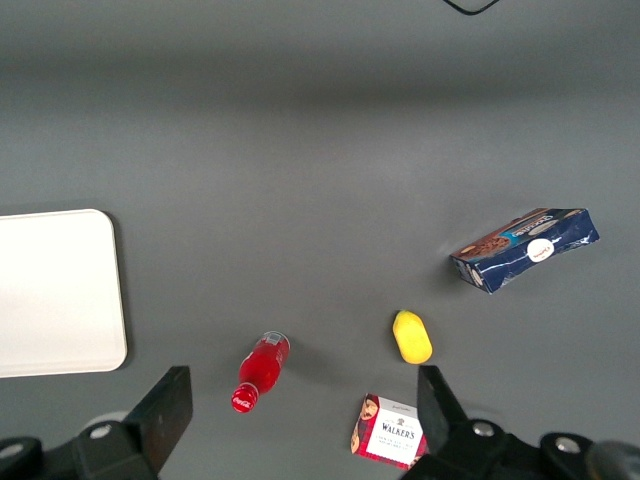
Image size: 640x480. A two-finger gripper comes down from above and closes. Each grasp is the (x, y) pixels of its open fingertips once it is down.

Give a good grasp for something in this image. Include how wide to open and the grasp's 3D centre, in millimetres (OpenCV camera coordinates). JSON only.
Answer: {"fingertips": [[388, 339], [428, 325]], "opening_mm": 66, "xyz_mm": [130, 143, 598]}

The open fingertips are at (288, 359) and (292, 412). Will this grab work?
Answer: No

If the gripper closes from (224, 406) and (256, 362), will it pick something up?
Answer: Yes

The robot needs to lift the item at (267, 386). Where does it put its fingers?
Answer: [[236, 368], [248, 414]]

